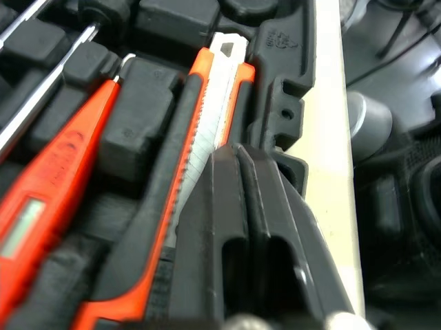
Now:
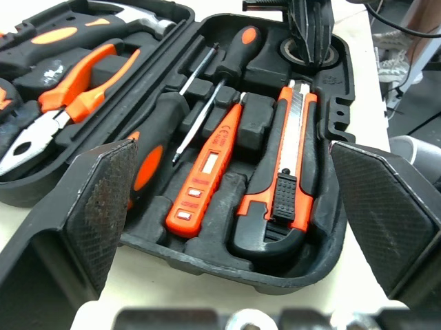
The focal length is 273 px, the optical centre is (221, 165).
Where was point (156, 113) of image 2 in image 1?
out of view
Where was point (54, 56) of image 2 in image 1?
out of view
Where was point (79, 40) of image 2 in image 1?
out of view
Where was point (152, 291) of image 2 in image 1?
out of view
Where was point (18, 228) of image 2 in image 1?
out of view
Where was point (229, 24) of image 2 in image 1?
out of view
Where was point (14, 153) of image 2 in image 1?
out of view
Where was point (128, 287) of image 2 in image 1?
out of view
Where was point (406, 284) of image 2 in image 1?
on the gripper
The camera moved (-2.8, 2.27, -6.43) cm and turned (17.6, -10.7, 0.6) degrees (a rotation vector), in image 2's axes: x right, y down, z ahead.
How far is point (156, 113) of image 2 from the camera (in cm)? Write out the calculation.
Same point in image 1: out of view, so can't triangulate
Depth ≈ 17.8 cm
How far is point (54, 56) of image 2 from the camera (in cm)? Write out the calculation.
Same point in image 1: out of view, so can't triangulate
Depth ≈ 21.8 cm
